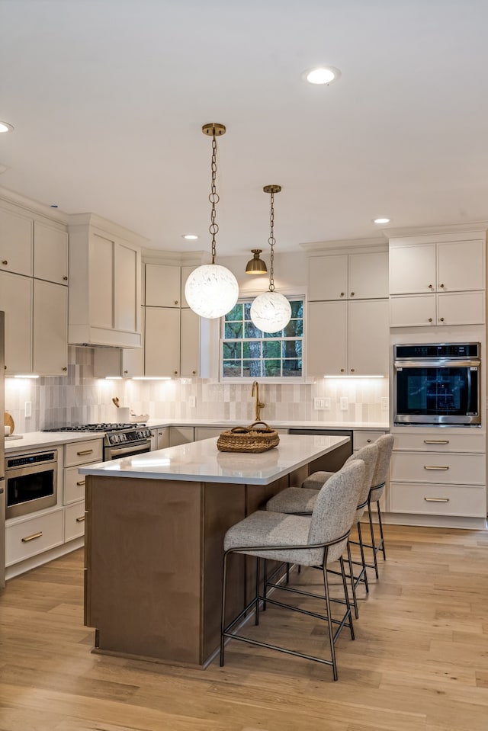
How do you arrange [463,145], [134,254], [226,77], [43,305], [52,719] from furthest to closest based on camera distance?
[134,254] > [43,305] > [463,145] > [226,77] > [52,719]

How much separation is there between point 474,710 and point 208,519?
1.27 meters

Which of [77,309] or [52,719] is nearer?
[52,719]

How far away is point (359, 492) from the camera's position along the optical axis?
2803mm

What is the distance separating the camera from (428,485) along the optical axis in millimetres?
5277

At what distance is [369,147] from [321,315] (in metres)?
2.49

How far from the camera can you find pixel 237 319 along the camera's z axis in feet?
21.8

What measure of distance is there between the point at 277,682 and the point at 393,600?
1209mm

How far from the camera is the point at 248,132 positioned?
3.33 m

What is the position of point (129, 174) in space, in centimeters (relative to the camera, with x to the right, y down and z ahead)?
(-74, -123, 400)

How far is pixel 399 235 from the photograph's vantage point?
5.40 m

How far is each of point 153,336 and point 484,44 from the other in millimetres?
4307

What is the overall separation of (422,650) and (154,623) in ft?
4.10

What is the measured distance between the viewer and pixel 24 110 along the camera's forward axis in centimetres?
307

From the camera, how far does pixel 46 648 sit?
291cm

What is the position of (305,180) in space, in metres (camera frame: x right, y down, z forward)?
(0.41, -1.22, 4.11)

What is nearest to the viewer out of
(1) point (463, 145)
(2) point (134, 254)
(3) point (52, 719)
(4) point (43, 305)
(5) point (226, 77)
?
(3) point (52, 719)

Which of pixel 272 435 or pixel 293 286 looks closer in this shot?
pixel 272 435

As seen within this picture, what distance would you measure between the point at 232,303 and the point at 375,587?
194 centimetres

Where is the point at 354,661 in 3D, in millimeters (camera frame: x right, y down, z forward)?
(490, 1316, 2773)

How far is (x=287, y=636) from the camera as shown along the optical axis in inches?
120

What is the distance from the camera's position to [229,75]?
107 inches

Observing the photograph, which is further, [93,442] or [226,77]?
[93,442]
